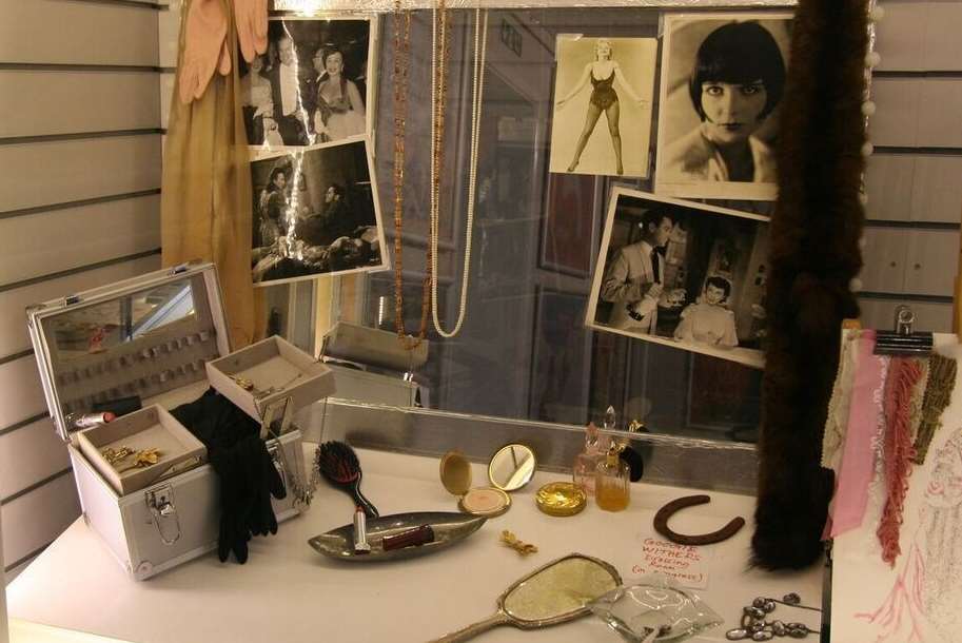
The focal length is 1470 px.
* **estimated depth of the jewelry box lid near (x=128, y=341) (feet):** 6.3
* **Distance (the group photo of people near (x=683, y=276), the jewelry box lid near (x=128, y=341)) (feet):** 2.4
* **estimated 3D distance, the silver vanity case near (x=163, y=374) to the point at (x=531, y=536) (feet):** 1.8
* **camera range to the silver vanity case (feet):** 6.4
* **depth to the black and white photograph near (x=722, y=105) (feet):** 6.1
